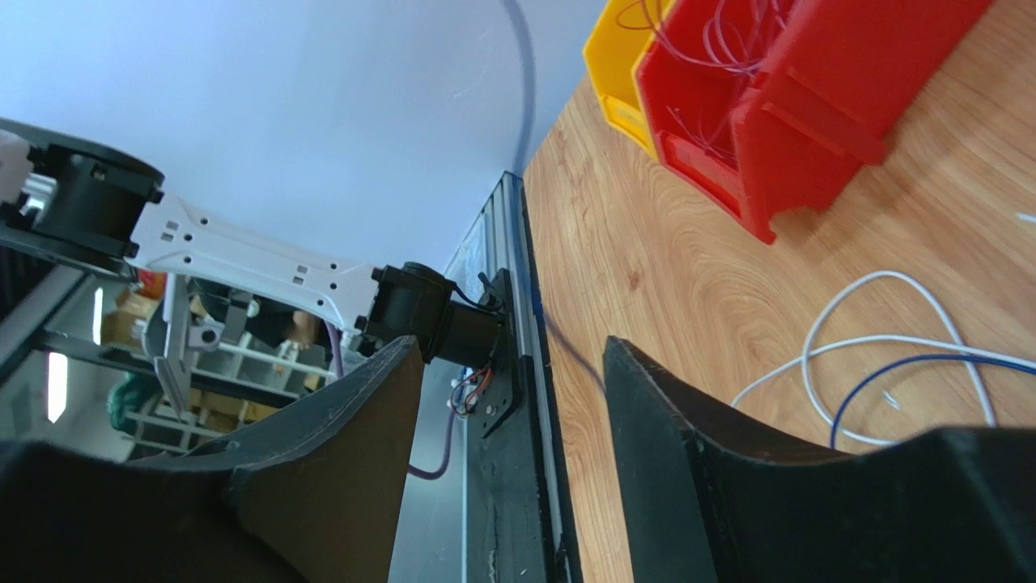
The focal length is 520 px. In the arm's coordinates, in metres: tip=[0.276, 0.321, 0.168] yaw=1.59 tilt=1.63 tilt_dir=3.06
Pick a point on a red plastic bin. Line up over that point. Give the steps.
Red plastic bin: at (767, 136)
Spot straight below the gripper: (845, 479)
Offset right in the picture: about 0.065 m (measured in the arm's xy plane; from this camera angle, the point appears left of the landing spot)
Offset up in the picture: about 0.109 m
Picture right, in the arm's axes = (cos(yaw), sin(yaw)) = (cos(1.59), sin(1.59)) = (-0.019, 1.000)
Picture up, in the arm's axes = (-sin(yaw), cos(yaw)) = (-1.000, -0.019)
Move = offset right * picture right + offset up * picture up = 0.065 * (-0.019, 1.000) + 0.109 * (-1.000, -0.019) = (-0.110, 0.063) m
Target = tip + move = (0.276, 0.321) + (-0.110, 0.063) = (0.166, 0.384) m
Length of the move = sqrt((-0.110)^2 + 0.063^2) = 0.127 m
Already lined up (within 0.02 m)? 0.127 >= 0.02, so no
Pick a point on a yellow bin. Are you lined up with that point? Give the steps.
Yellow bin: at (617, 45)
Spot straight below the gripper: (845, 479)
Offset right in the picture: about 0.018 m (measured in the arm's xy plane; from this camera angle, the point appears left of the landing spot)
Offset up in the picture: about 0.335 m
Picture right, in the arm's axes = (cos(yaw), sin(yaw)) = (cos(1.59), sin(1.59)) = (-0.019, 1.000)
Picture up, in the arm's axes = (-sin(yaw), cos(yaw)) = (-1.000, -0.019)
Move = offset right * picture right + offset up * picture up = 0.018 * (-0.019, 1.000) + 0.335 * (-1.000, -0.019) = (-0.335, 0.012) m
Target = tip + move = (0.276, 0.321) + (-0.335, 0.012) = (-0.059, 0.333) m
Length of the move = sqrt((-0.335)^2 + 0.012^2) = 0.335 m
Lined up (within 0.02 m)? 0.335 >= 0.02, so no
